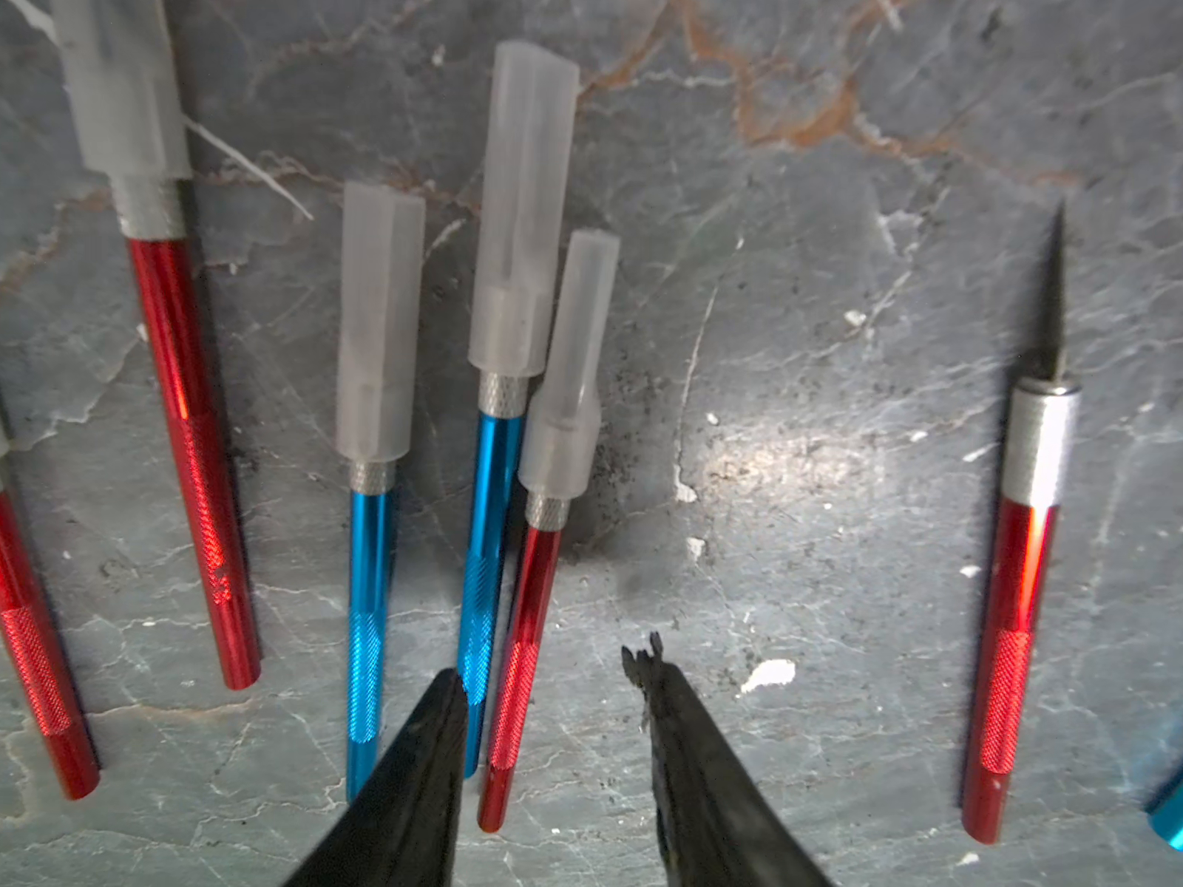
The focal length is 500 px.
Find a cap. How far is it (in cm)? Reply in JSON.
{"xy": [535, 78], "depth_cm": 6.7}
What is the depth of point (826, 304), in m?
0.08
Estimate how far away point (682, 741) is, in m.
0.08
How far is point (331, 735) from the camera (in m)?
0.13
